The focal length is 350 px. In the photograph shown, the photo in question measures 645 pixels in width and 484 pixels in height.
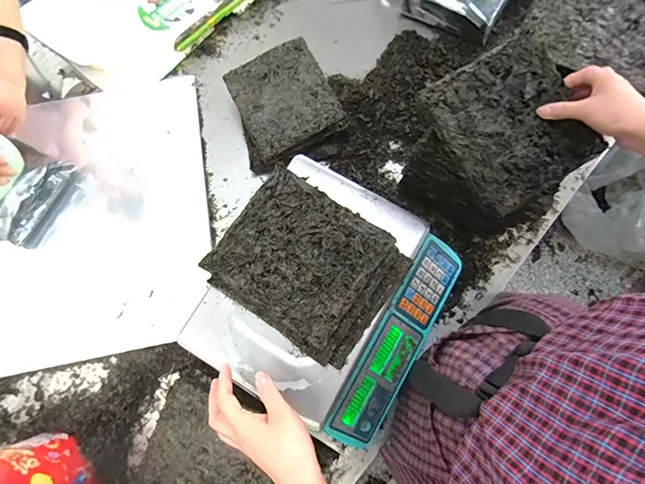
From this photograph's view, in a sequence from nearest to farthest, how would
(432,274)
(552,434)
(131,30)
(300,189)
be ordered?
(552,434), (300,189), (432,274), (131,30)

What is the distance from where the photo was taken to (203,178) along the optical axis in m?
0.726

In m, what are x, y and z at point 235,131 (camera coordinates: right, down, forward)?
(-0.186, -0.236, 0.750)

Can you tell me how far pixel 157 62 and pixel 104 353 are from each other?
62.2 centimetres

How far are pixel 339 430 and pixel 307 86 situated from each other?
0.603m

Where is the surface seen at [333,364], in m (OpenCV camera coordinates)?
(0.015, 0.161, 0.461)

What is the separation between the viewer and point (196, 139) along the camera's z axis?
749 millimetres

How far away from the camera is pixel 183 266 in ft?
2.248

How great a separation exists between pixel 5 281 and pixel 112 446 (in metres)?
0.401

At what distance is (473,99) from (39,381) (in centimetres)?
86.9

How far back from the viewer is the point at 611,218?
1.232 metres

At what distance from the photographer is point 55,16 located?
80.1 centimetres

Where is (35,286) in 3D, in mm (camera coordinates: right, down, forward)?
(-569, 88, 693)

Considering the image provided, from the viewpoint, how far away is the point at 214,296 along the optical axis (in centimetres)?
49.6

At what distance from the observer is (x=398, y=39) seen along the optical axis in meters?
0.800

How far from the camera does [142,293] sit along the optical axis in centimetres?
67.5

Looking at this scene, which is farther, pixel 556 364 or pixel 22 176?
pixel 22 176

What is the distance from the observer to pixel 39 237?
2.396 ft

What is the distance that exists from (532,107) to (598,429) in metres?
0.410

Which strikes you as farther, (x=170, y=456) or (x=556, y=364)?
(x=170, y=456)

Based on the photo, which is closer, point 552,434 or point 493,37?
point 552,434

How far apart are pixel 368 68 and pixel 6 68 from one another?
0.734m

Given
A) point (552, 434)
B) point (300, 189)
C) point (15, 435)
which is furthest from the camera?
point (15, 435)
